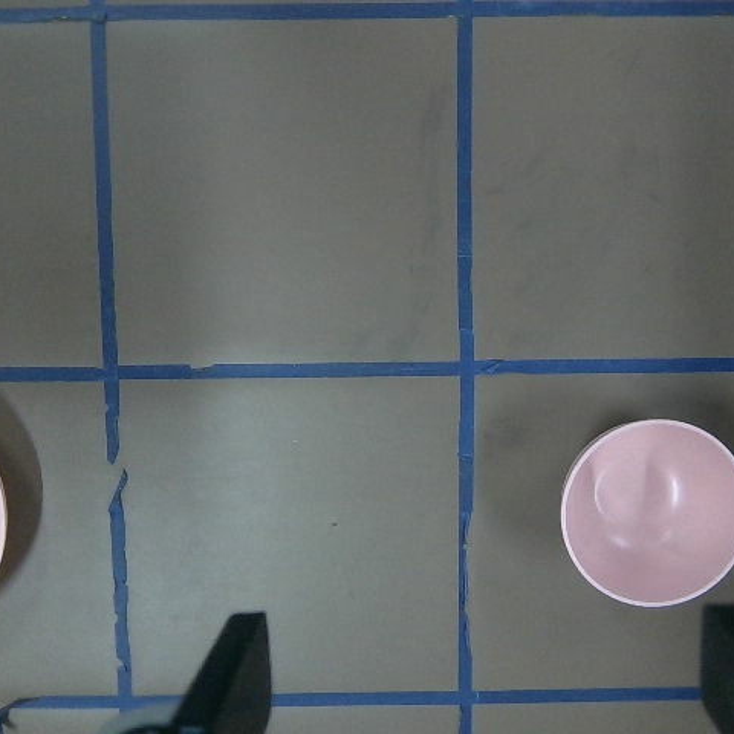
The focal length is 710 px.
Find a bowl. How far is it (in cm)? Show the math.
Position in the image: (658, 500)
Endpoints: (656, 419), (656, 606)
Apparent size = 606 − 419 = 187 px
Physical size ≈ 12.1 cm
Depth = focal length × physical size / apparent size = 710 × 12.1 / 187 = 45.9 cm
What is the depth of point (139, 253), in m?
0.474
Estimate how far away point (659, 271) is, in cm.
48.1
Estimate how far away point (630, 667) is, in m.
0.509
